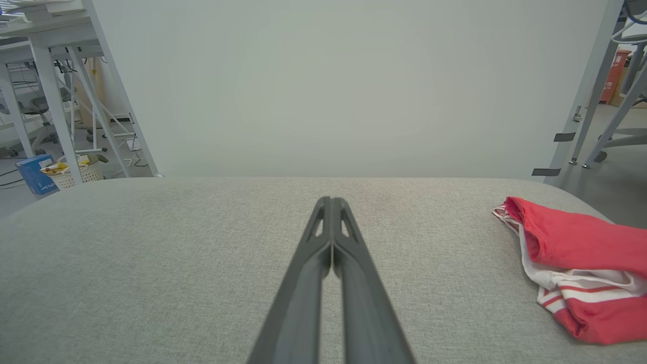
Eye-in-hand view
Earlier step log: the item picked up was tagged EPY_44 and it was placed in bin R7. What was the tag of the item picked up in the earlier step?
The item picked up was tagged EPY_44.
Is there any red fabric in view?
Yes, there is red fabric in view.
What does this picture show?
A gripper reaches over a pale grey surface with some folded red and white fabric on the right and a plain white panel behind it.
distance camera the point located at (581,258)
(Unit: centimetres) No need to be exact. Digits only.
23
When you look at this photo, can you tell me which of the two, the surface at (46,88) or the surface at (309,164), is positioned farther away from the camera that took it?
surface at (46,88)
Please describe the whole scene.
A grey gripper with its fingers together points across a mostly bare, light grey surface, and folded red and white cloth lies at the right. A plain white panel stands behind the surface. Beyond it, white metal frames, a basket and a blue item can be seen on the left, with more metal legs on the right.
